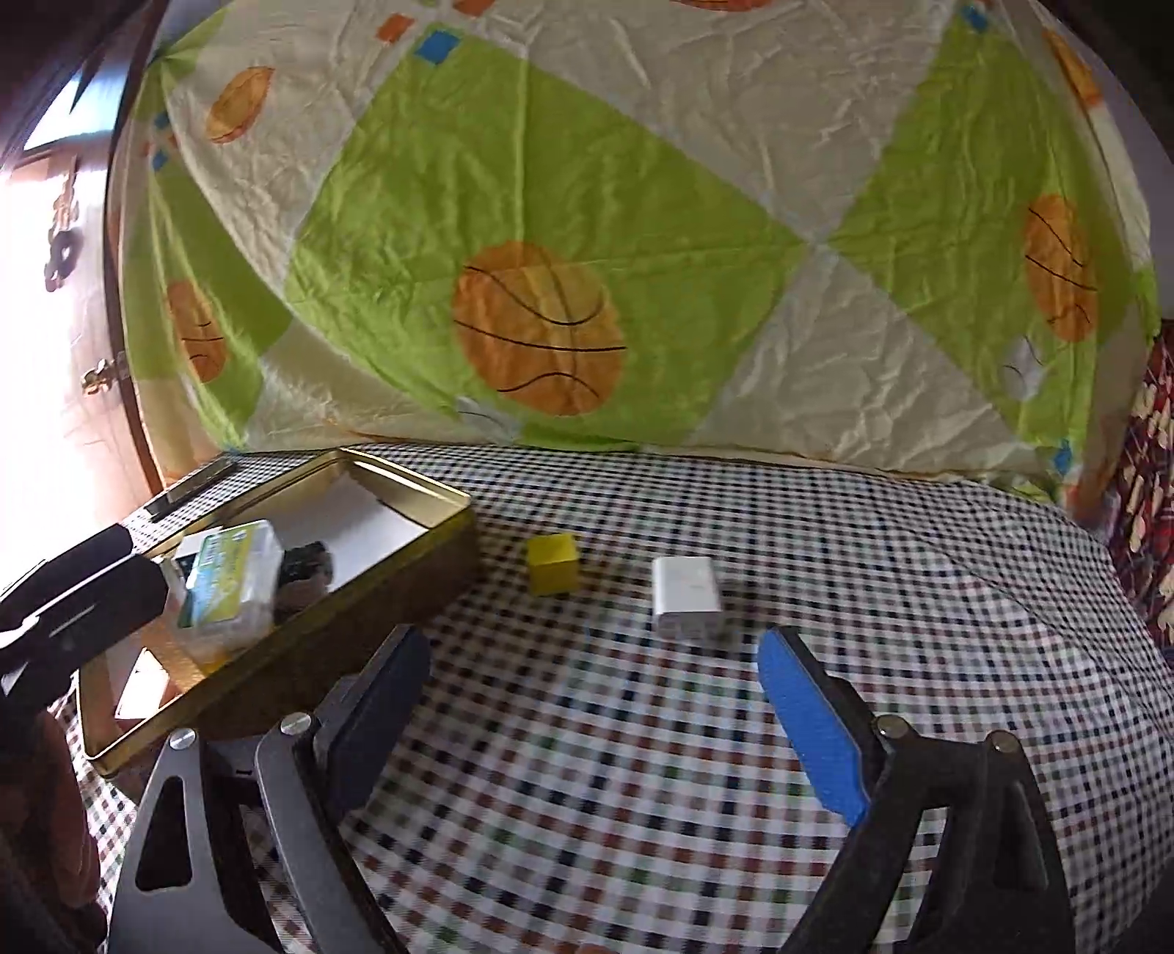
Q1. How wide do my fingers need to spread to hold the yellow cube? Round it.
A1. To grasp the yellow cube, the gripper must open about 0.03 m.

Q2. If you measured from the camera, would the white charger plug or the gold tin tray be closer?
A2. Weighing the white charger plug against the gold tin tray for camera distance, the nearer is the white charger plug.

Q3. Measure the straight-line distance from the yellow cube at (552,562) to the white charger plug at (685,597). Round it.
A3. Taking depth into account, the yellow cube and the white charger plug are 0.08 m apart.

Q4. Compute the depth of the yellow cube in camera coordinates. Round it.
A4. The yellow cube sits 0.26 m from the camera.

